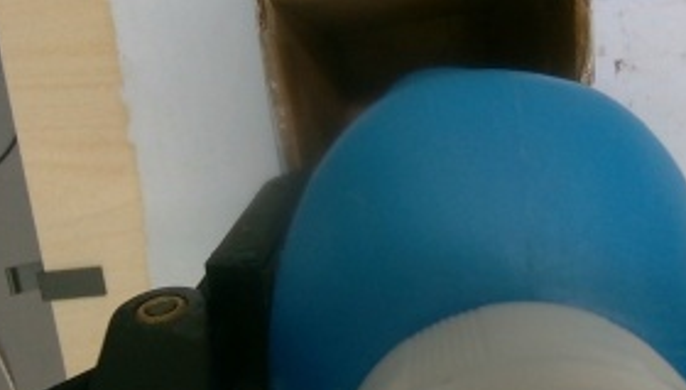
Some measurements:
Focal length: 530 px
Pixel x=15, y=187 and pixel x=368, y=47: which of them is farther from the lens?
pixel x=15, y=187
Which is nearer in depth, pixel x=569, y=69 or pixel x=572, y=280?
pixel x=572, y=280
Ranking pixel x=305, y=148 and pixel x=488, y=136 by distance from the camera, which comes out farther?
pixel x=305, y=148
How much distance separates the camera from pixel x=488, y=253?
6.6 centimeters
